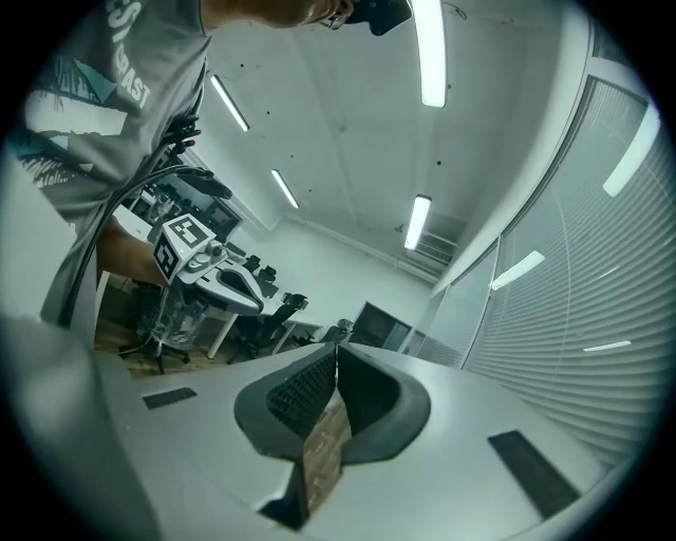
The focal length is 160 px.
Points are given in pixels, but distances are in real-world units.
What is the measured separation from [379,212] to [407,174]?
1.225 m

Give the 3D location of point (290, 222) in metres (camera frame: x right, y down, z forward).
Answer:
(-1.542, -1.465, 5.053)

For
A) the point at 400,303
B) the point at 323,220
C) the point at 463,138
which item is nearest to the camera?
the point at 463,138

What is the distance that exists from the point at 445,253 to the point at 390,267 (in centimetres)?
137.9

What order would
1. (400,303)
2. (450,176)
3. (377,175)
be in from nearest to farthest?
(450,176) < (377,175) < (400,303)

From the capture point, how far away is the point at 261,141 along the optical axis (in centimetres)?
304.4

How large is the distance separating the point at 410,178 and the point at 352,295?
2.786 metres

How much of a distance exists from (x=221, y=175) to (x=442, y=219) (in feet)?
17.884

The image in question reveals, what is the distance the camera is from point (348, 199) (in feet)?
11.753

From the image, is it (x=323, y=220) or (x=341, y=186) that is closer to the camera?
(x=341, y=186)

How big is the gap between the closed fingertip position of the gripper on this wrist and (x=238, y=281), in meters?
0.190

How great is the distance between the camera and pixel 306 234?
4.728 meters

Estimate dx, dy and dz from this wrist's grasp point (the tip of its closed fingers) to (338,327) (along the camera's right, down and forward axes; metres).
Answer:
(0.023, 0.967, 2.478)

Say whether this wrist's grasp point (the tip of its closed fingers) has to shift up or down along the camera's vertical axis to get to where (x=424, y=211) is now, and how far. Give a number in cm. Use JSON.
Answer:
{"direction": "up", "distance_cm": 75.6}

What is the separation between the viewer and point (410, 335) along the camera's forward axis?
3.002 m

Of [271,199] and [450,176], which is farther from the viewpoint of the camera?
[271,199]

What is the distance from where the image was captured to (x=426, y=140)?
5.523 feet

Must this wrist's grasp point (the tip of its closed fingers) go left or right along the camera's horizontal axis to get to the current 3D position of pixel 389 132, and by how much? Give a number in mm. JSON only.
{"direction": "right", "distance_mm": 766}

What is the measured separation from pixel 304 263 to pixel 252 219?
2.315 m

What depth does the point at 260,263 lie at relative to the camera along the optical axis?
474.6 cm

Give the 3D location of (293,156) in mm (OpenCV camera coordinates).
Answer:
(-1041, -2570, 3226)

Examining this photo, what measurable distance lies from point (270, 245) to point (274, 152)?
108.20 inches

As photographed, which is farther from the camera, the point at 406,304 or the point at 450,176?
the point at 406,304

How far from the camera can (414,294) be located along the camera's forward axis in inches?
136.23

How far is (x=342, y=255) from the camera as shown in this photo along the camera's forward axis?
422.5 centimetres

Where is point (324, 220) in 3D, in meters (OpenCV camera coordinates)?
(-0.384, -1.391, 4.657)

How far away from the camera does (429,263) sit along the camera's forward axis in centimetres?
314.7
